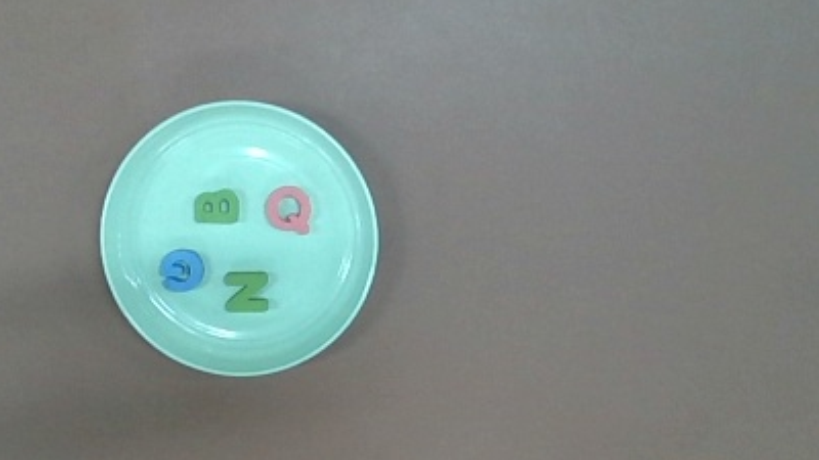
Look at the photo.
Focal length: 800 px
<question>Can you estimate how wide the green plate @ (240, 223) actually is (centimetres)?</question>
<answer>I'd estimate 19.7cm.</answer>
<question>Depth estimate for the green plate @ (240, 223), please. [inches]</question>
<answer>Looks like 23.0in.</answer>
